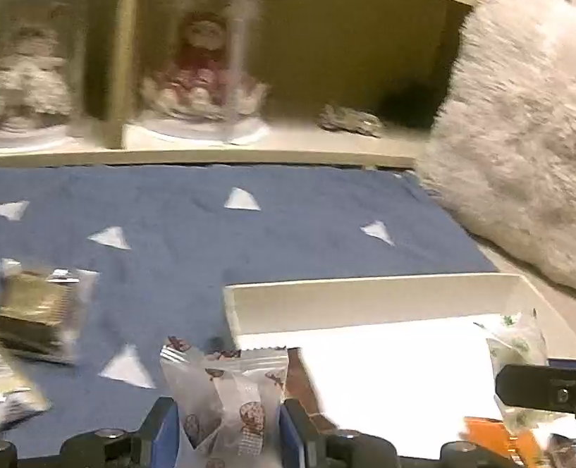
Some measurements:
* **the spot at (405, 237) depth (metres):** 0.602
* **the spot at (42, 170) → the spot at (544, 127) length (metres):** 0.601
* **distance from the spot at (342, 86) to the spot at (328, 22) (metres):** 0.127
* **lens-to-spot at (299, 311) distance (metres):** 0.437
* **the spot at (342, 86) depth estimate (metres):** 0.970
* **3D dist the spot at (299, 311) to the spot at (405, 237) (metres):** 0.217
